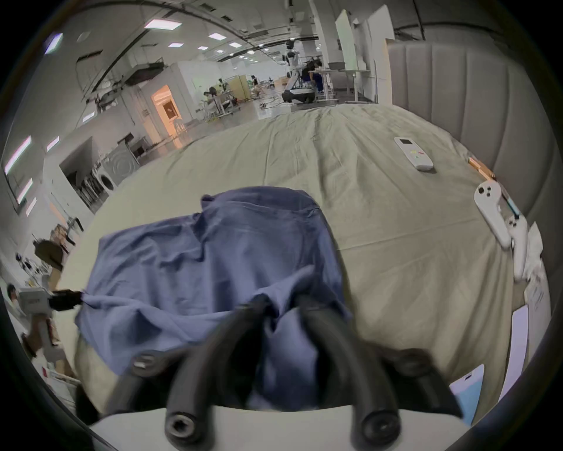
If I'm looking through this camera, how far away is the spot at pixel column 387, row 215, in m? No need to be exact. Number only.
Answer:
0.20
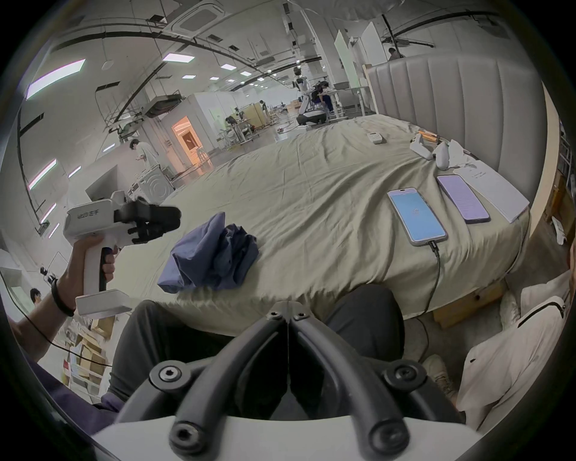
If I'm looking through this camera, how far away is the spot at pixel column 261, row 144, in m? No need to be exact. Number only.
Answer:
4.02
